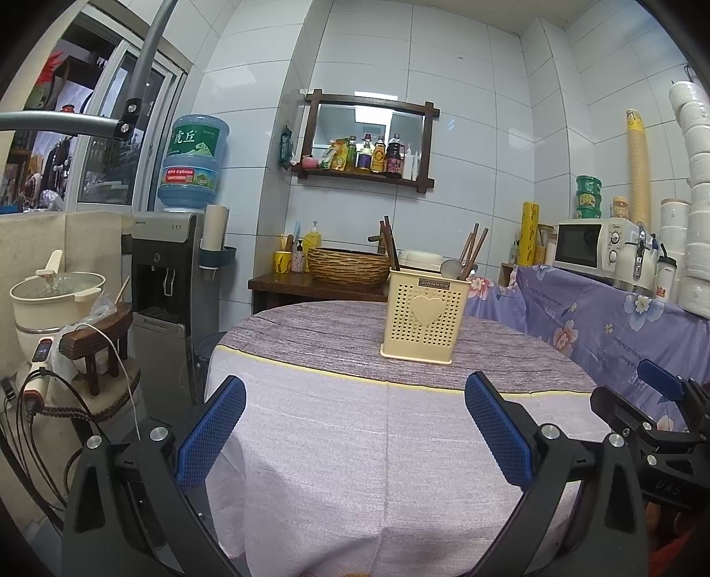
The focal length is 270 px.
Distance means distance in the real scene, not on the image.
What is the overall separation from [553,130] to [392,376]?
1.693 meters

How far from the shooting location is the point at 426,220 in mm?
1422

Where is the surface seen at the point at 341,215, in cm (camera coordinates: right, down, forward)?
(-7.4, -44.9, 142.7)

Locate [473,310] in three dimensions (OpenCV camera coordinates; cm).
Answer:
(45.9, 4.8, 99.4)

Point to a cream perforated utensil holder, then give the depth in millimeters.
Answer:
(422, 318), 449 millimeters

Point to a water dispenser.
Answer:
[164, 275]

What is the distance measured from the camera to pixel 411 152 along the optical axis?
1343 millimetres

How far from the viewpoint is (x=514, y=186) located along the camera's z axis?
4.445 feet

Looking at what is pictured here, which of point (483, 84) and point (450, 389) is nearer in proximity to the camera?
point (450, 389)

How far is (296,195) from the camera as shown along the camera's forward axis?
4.619 feet

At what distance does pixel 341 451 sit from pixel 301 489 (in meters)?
0.062

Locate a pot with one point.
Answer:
(53, 298)

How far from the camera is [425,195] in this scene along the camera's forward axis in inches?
54.91

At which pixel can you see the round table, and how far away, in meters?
[355,435], 0.259 meters

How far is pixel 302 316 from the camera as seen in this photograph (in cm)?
63.7

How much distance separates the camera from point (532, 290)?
1.099 metres

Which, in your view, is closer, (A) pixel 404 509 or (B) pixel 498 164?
(A) pixel 404 509

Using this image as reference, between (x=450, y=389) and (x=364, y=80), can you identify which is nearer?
(x=450, y=389)

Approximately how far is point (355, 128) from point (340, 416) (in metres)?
1.508

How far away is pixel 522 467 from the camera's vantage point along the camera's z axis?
0.057 metres

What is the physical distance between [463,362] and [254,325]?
422mm

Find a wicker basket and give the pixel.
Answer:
(349, 266)
